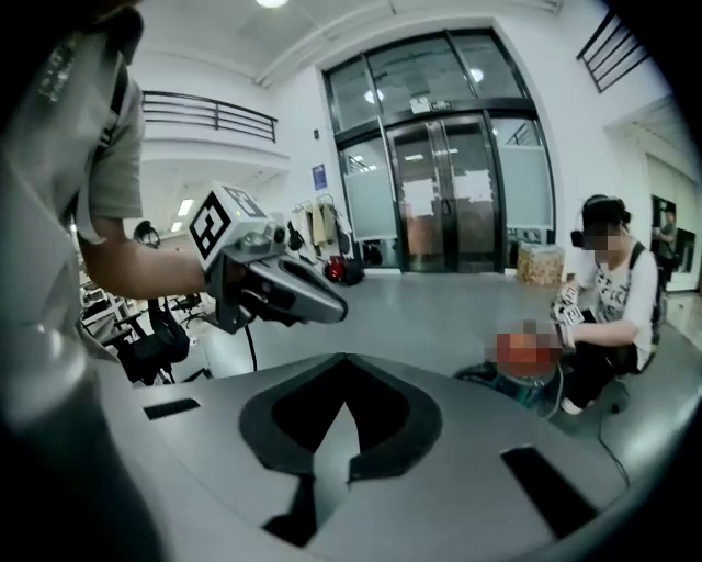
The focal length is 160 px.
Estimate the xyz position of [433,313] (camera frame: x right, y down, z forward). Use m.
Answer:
(0.914, 0.405, 1.579)

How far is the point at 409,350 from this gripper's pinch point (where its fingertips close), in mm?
1285

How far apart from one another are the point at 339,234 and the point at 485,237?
2.389 metres

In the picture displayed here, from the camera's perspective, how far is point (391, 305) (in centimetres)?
191.9

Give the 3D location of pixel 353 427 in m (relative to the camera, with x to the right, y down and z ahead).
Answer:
(0.040, 0.774, 0.660)

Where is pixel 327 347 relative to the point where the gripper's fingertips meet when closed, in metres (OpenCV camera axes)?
(-0.152, 0.579, 1.253)

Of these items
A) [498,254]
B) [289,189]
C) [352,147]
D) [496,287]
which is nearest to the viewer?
[496,287]

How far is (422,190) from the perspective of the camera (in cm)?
239.7

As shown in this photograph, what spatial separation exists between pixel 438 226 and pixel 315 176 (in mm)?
2398

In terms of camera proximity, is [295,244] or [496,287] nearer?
[496,287]

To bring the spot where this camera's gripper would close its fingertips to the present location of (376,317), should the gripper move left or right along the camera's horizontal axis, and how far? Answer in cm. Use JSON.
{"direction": "right", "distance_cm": 33.6}

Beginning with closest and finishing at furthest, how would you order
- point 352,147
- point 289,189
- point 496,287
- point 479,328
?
point 479,328, point 496,287, point 352,147, point 289,189

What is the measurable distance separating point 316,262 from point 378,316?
6.344 feet

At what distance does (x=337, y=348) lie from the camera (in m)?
1.333

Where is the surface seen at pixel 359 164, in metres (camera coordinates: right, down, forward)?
(0.251, -2.056, 2.752)

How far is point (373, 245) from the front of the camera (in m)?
3.189

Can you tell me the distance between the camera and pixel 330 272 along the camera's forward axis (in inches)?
116.28

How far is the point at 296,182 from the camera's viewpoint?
3100mm

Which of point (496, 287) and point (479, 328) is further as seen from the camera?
point (496, 287)

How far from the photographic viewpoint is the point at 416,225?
2.639 metres

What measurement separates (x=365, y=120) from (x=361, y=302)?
3239 millimetres

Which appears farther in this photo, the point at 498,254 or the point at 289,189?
the point at 289,189

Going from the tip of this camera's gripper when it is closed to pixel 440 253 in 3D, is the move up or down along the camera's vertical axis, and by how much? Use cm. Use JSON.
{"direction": "up", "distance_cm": 41.6}

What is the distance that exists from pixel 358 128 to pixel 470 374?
142.30 inches

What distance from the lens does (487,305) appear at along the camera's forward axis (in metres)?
1.460

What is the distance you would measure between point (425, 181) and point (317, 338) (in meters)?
2.750

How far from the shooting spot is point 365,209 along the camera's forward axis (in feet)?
9.825
